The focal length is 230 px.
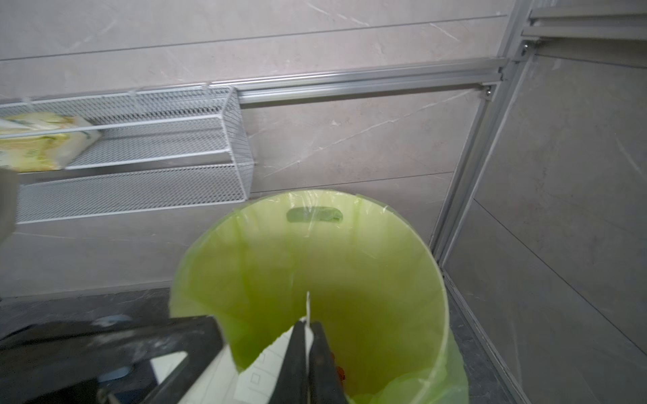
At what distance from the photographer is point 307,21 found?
0.324 m

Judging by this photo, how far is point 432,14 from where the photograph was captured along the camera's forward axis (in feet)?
1.095

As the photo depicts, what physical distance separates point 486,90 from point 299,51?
0.331 metres

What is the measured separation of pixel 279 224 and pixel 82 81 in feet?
1.173

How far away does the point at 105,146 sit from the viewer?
318mm

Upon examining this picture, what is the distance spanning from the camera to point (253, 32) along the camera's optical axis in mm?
324

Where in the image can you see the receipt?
(270, 364)

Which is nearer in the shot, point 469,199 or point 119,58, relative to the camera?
point 119,58

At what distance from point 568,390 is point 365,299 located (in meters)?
0.343

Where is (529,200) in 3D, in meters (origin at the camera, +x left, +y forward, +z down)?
(-0.369, 0.383, -0.003)

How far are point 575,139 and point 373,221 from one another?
0.990 feet

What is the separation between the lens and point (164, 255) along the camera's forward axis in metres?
0.552

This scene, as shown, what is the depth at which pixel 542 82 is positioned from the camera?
0.347 m

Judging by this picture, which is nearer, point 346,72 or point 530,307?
point 346,72

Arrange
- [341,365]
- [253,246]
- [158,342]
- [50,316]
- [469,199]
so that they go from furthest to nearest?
[50,316] → [469,199] → [341,365] → [253,246] → [158,342]

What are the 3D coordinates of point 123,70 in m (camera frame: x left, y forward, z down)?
(0.279, 0.335, -0.183)

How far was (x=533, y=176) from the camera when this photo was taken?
1.220 feet

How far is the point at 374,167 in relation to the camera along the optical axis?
1.509 ft
